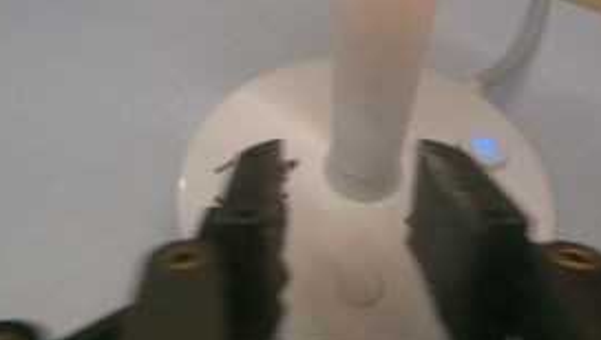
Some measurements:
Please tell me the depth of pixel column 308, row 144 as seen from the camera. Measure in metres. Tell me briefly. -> The depth of pixel column 308, row 144 is 0.156 m.
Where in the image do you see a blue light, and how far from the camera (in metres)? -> column 484, row 149, 0.153 m
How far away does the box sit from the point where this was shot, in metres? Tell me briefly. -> No box in view, so I can't say.
